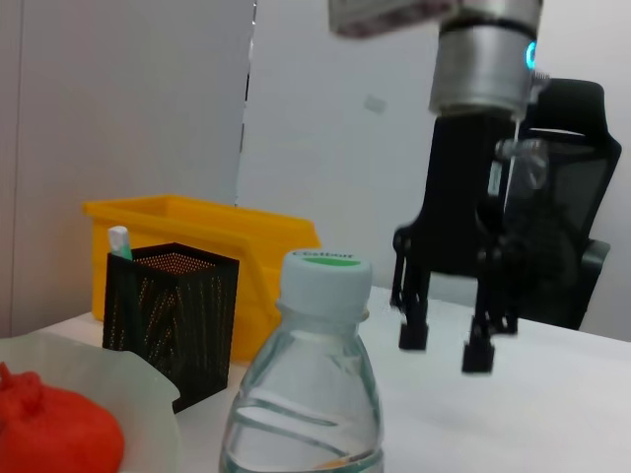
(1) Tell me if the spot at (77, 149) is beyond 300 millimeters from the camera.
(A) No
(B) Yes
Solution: (B) Yes
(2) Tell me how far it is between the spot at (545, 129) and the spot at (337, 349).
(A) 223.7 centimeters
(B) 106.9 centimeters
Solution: (A) 223.7 centimeters
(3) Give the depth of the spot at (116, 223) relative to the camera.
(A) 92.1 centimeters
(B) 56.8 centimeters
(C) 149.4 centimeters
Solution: (B) 56.8 centimeters
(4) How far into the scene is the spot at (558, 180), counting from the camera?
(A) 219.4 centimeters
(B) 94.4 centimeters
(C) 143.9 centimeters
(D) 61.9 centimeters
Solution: (A) 219.4 centimeters
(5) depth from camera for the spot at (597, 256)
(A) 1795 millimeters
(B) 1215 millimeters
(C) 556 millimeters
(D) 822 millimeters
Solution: (A) 1795 millimeters
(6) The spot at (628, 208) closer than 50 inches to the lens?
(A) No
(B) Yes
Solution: (A) No
